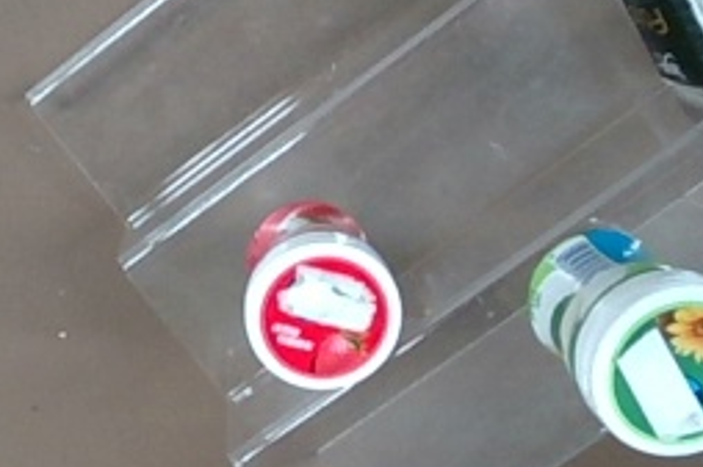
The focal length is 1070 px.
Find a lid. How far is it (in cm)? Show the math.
Pixel: (319, 299)
Opposite edges: (244, 310), (399, 310)
Apparent size = 399 - 244 = 155 px
Physical size ≈ 5.4 cm
Depth = focal length × physical size / apparent size = 1070 × 5.4 / 155 = 37.3 cm
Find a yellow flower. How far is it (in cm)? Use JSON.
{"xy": [701, 330], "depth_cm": 31.2}
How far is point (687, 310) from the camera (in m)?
0.31
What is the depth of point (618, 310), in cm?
31.4
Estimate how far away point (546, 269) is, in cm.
38.2
